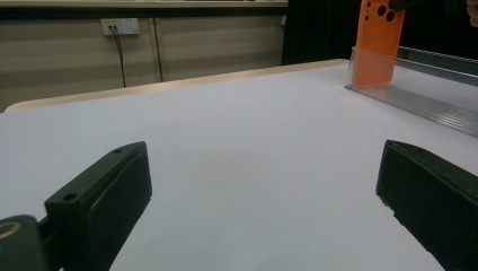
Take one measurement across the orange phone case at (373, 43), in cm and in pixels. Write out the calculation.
Actual span ≈ 7.5 cm
Opposite edges: (356, 41), (397, 46)
Apparent span = √((397 - 356)² + (46 - 41)²) = 41 px
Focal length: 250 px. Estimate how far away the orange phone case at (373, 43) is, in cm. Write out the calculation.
Depth = focal length × actual span / apparent span = 250 × 7.5 / 41 = 45.7 cm
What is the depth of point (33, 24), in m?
1.088
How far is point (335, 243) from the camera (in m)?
0.178
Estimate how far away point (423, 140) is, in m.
0.309
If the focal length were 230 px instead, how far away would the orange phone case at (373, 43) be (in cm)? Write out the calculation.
Depth = focal length × actual span / apparent span = 230 × 7.5 / 41 = 42.1 cm
